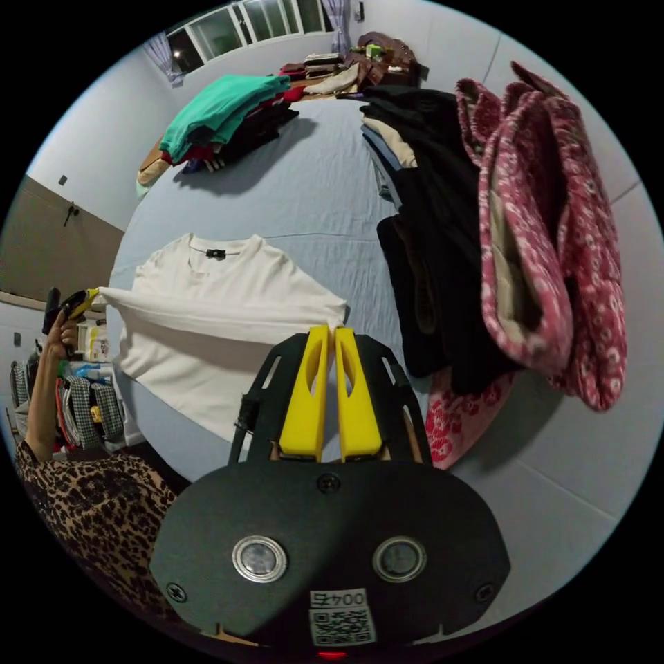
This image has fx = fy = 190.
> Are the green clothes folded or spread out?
They are folded and stacked in a pile.
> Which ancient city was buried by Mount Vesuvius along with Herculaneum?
Pompeii
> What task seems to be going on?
Someone seems to be folding clothes on a bed using hand-held grippers.
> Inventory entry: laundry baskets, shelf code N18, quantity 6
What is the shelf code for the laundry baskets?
N18
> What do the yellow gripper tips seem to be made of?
They seem to be made of plastic.
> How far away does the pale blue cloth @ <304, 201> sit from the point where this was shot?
About 0.370 m.
